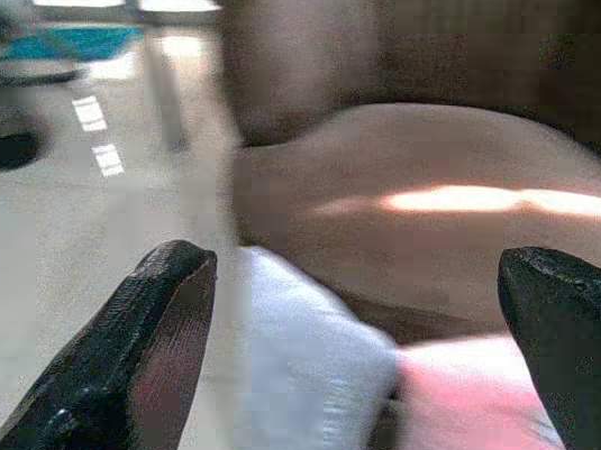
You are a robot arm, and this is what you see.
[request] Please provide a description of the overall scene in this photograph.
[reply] The photograph shows a blurry indoor view of a large brown, cushioned piece of furniture that resembles a sofa, with a bright streak of light across it. White and pink items are visible at the bottom, while a pale floor with patches of light and a teal area appear on the left. Two dark gripper fingers extend into view from the lower edges.
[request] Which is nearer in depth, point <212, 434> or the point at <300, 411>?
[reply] the point at <300, 411>
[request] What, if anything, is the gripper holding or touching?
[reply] Nothing appears to be held.
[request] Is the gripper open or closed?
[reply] The gripper is open.
